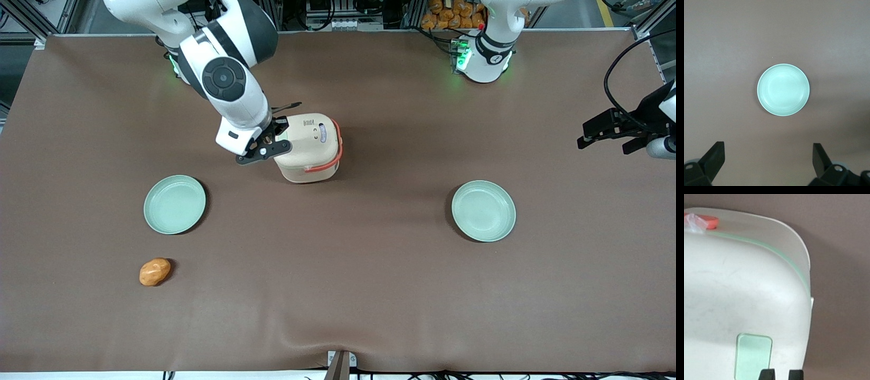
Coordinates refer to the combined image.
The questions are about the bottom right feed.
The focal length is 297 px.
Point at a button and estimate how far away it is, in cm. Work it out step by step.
Position in the image: (753, 357)
Endpoints: (735, 357), (769, 361)
Span in the image = √((769 − 735)² + (361 − 357)²) = 34 px
Real span ≈ 2.5 cm
Distance from the camera = focal length × real span / span in the image = 297 × 2.5 / 34 = 21.8 cm
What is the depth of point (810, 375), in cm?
44.5
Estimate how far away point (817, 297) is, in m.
0.400
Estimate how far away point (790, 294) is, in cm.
21.2
